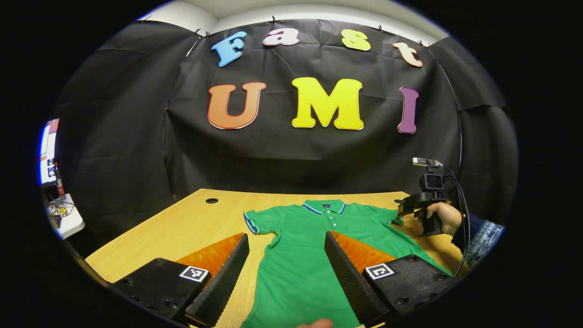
[INFO] the spot at pixel (x=253, y=104) → the spot at pixel (x=377, y=212) length (inches): 30
[INFO] measured depth of the spot at pixel (x=357, y=150) (inches): 25
[INFO] viewer distance to the spot at pixel (x=261, y=155) (inches): 27
[INFO] farther from lens, the spot at pixel (x=238, y=98) or the spot at pixel (x=377, y=212): spot at pixel (x=238, y=98)
[INFO] the spot at pixel (x=253, y=104) distance to camera (inches): 25
[INFO] Distance (the spot at pixel (x=261, y=155), the spot at pixel (x=357, y=150)) (inches): 18
[INFO] depth of the spot at pixel (x=320, y=113) (inches): 24
